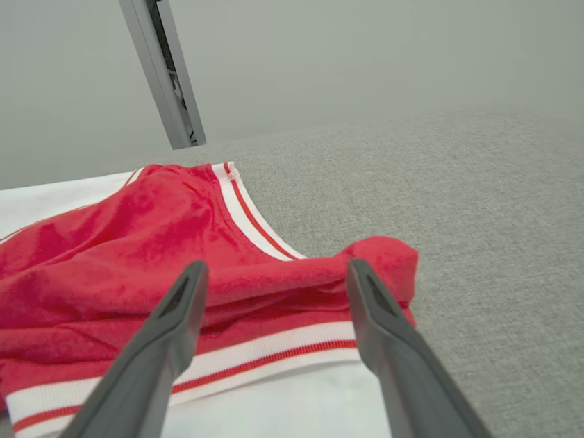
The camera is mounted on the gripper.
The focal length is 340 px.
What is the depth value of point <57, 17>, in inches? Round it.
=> 18 in from the camera.
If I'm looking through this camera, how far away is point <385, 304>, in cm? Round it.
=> It's roughly 9 cm from the lens.
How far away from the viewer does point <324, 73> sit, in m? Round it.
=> I'd say 0.56 m.
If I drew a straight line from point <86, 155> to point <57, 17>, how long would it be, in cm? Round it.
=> Around 22 cm, point to point.
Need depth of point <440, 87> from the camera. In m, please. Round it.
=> Looks like 0.60 m.
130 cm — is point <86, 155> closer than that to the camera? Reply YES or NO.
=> YES
